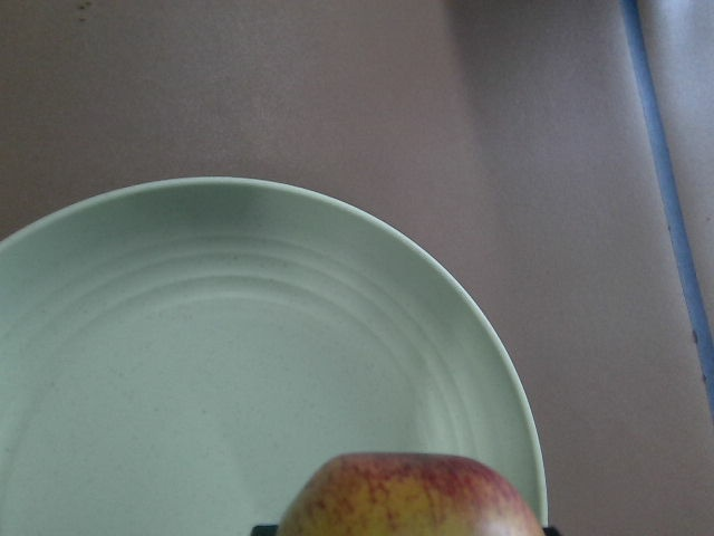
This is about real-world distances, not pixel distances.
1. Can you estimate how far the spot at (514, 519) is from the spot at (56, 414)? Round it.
~6 inches
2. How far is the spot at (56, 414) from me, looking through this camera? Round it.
~7 inches
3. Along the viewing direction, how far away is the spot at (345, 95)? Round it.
~9 inches
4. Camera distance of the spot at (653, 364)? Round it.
~10 inches
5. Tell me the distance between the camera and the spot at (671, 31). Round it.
~11 inches
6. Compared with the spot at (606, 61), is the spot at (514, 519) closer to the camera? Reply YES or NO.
YES
